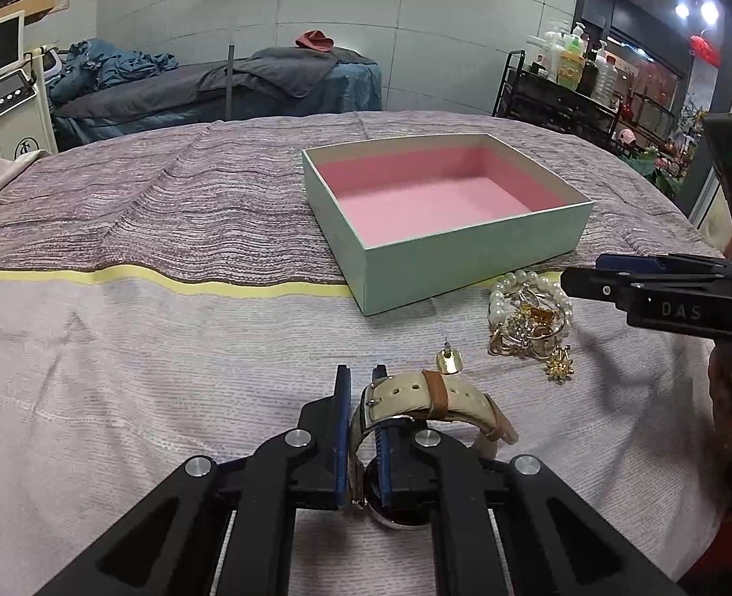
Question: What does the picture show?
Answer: A black gripper holds a watch with a beige strap over a cloth-covered surface, near some jewelry and an open green box with a pink inside.

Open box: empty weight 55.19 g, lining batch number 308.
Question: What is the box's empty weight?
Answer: 55.19 g

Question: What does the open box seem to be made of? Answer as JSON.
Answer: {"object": "open box", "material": "cardboard"}

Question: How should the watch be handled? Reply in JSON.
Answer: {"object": "watch", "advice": "Grip the strap gently and avoid scratching or knocking the watch face."}

Question: How much farther away does the spot at pixel (255,87) sit than the wristwatch at pixel (434,404)? Tell me briefly.
Answer: I'd say 62.4 cm.

